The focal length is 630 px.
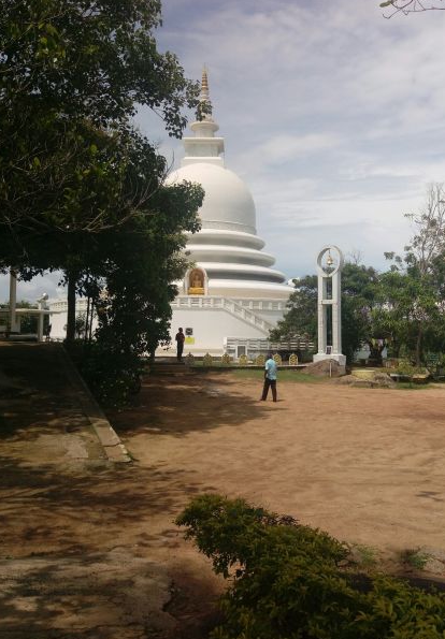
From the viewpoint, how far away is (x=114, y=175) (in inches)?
467

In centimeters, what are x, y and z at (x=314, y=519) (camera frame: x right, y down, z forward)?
(102, 221, 705)

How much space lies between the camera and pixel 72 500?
776 centimetres

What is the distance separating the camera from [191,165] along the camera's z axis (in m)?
43.3

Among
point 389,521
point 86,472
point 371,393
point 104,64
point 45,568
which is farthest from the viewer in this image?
point 371,393

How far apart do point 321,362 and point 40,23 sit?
818 inches

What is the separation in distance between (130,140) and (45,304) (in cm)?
2264

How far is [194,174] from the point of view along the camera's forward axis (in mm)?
42134

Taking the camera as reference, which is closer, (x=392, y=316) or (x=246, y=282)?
(x=392, y=316)

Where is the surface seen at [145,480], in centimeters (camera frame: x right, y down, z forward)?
(-109, 229, 902)

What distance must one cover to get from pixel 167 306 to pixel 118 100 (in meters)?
7.62

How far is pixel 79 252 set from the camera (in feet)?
46.5

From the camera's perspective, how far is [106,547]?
609 centimetres

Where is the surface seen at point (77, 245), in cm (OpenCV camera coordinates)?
(-326, -167, 1418)

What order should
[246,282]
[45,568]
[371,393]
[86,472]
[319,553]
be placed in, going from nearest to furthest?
[319,553] < [45,568] < [86,472] < [371,393] < [246,282]

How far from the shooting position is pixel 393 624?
3.00 m

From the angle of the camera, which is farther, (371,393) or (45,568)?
(371,393)

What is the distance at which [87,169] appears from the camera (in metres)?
10.4

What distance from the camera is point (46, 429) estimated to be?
38.3 ft

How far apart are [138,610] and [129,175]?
11173 millimetres

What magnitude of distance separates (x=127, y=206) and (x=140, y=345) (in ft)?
18.1

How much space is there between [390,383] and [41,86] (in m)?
17.9
